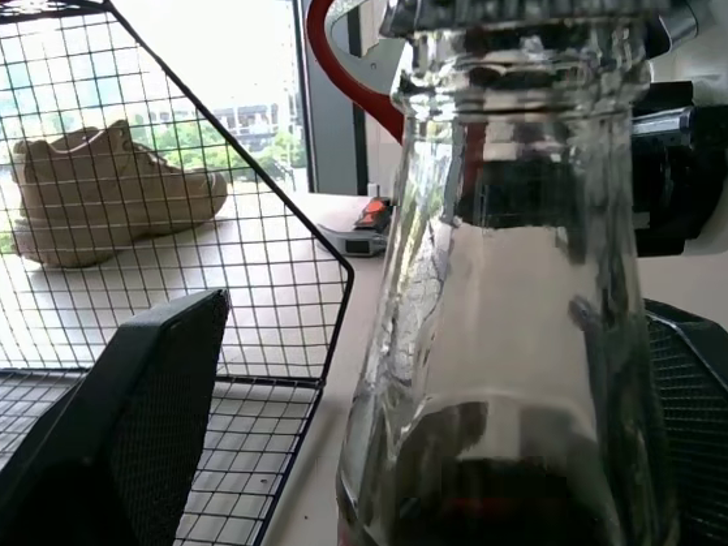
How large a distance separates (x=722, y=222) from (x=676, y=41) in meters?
0.059

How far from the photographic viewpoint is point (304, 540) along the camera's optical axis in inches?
7.52

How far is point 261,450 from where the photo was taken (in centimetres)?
23.6

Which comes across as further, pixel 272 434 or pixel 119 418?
pixel 272 434

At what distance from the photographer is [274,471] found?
0.224 metres

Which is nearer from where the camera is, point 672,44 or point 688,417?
point 688,417

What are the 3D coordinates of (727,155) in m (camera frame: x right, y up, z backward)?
(0.109, 0.035, -0.153)

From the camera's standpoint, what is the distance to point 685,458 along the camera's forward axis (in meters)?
0.069

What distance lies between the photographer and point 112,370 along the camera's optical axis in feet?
0.212

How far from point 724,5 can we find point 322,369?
0.237 metres

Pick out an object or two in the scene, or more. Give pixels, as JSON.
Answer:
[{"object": "glass bottle", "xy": [502, 348]}]

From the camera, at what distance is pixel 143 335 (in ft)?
0.232

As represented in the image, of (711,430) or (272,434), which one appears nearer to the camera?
(711,430)

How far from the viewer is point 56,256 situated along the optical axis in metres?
0.501

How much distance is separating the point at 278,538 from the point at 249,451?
0.170ft

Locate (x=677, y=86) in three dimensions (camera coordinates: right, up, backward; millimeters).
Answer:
(94, 56, -152)

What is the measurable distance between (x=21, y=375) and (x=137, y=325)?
297mm

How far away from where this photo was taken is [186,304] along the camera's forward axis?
8.3 centimetres
